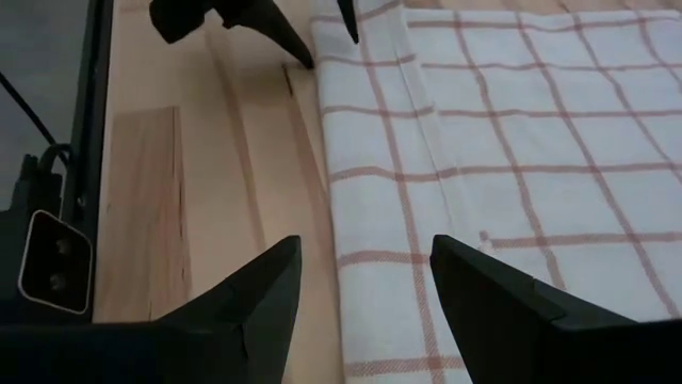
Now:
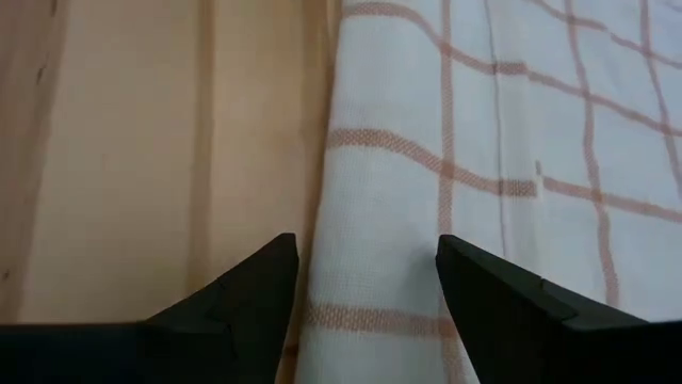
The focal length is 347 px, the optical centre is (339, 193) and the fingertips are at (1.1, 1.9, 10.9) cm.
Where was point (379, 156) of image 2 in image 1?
[366, 267]
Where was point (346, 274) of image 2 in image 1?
[361, 340]
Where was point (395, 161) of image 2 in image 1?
[377, 266]
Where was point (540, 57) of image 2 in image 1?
[472, 152]
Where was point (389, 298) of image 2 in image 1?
[389, 351]
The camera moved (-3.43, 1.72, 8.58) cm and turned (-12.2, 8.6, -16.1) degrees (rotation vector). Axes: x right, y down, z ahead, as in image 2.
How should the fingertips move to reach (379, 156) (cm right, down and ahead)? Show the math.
Match in image 1: (366, 267)
Lens distortion: small
Without the rotation = (366, 267) rotated by (12.2, -8.6, 16.1) degrees = (303, 190)
Parallax in x = 303 - 379 = -76 px
Pixels from centre = 303 - 339 = -36 px
Depth = (focal length * move right - pixels from centre * move ahead) / parallax = (347 * (-3.43) - (-36) * 8.58) / (-76) = (-1190.21 - (-308.88)) / (-76) = -881.33 / (-76) = 11.6 cm
Right of the camera = (x - centre x) * depth / focal length = (379 - 339) * 11.6 / 347 = 1.3 cm
Down from the camera = (y - centre y) * depth / focal length = (156 - 193) * 11.6 / 347 = -1.2 cm
Offset = (right, down, depth) - fingertips = (1.3, -1.2, 11.6) - (1.1, 1.9, 10.9) = (0.2, -3.1, 0.7) cm
If I closed now, would that point be between the fingertips? no
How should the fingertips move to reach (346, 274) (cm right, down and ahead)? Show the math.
Match in image 1: (361, 340)
Lens distortion: small
Without the rotation = (361, 340) rotated by (12.2, -8.6, 16.1) degrees = (280, 254)
Parallax in x = 280 - 346 = -66 px
Pixels from centre = 280 - 339 = -59 px
Depth = (focal length * move right - pixels from centre * move ahead) / parallax = (347 * (-3.43) - (-59) * 8.58) / (-66) = (-1190.21 - (-506.22)) / (-66) = -683.99 / (-66) = 10.4 cm
Right of the camera = (x - centre x) * depth / focal length = (346 - 339) * 10.4 / 347 = 0.2 cm
Down from the camera = (y - centre y) * depth / focal length = (274 - 193) * 10.4 / 347 = 2.4 cm
Offset = (right, down, depth) - fingertips = (0.2, 2.4, 10.4) - (1.1, 1.9, 10.9) = (-0.9, 0.5, -0.5) cm
If I closed now, would that point be between the fingertips? yes
